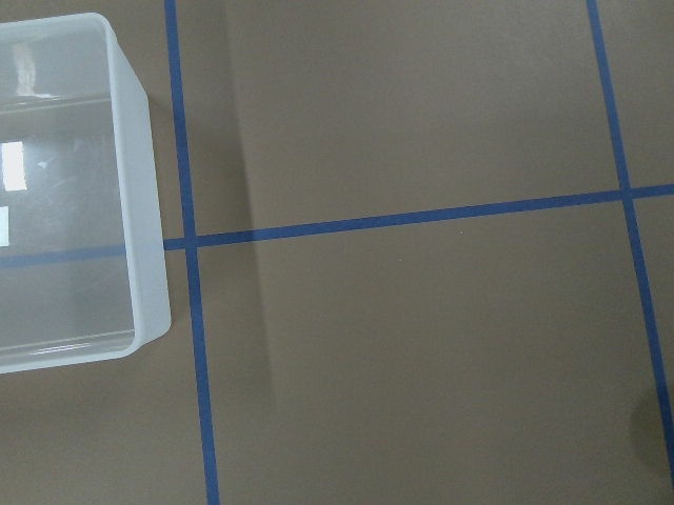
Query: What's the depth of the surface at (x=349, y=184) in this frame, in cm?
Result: 44.7 cm
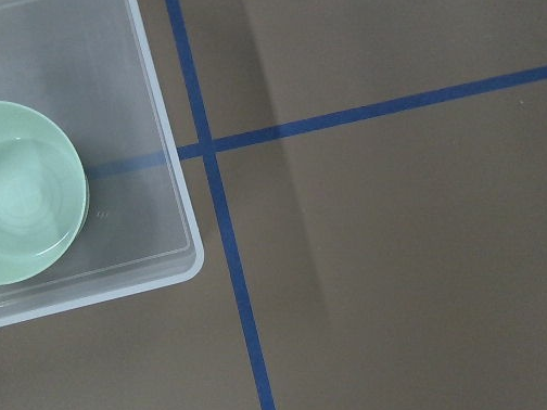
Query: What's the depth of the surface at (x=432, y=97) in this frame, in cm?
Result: 39.4 cm
